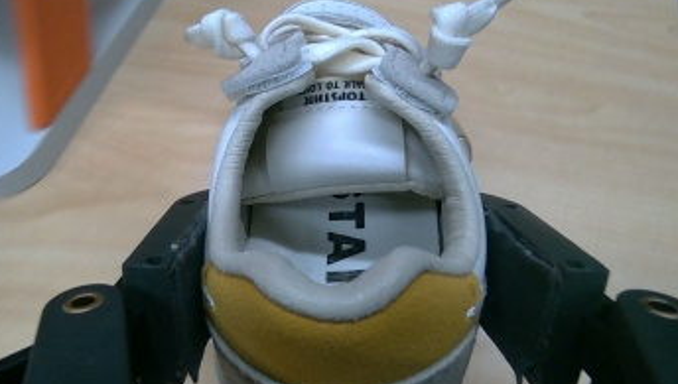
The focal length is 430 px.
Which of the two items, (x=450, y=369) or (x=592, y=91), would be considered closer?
(x=450, y=369)

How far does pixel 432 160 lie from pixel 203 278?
0.159 ft

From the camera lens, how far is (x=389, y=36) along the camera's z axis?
8.8 centimetres

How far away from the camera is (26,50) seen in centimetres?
15.2

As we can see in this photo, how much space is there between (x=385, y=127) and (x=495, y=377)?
0.337ft

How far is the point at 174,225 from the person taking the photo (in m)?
0.079

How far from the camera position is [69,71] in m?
0.171

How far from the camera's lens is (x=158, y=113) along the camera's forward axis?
189 mm

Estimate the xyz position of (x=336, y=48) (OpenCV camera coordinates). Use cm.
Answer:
(-0.1, -2.8, 8.5)

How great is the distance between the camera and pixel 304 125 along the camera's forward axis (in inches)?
3.33

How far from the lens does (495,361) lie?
0.474 feet

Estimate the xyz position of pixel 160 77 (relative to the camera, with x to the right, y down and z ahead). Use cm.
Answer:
(-8.5, -5.4, 19.9)

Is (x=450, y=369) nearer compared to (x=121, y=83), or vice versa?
(x=450, y=369)

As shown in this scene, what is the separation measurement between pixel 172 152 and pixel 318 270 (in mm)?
120

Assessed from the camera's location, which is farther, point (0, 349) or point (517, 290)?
point (0, 349)

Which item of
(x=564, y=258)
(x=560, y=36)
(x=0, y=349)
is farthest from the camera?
(x=560, y=36)

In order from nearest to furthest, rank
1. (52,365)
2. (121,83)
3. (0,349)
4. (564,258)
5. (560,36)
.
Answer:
(52,365), (564,258), (0,349), (121,83), (560,36)

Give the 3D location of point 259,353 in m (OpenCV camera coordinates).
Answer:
(-0.013, 0.026, 0.067)

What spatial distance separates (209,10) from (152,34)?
32 mm

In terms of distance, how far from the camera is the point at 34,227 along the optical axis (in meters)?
0.160

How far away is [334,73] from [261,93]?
0.049 ft

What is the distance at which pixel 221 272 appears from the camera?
0.072 meters

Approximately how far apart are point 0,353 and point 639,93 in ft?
0.917
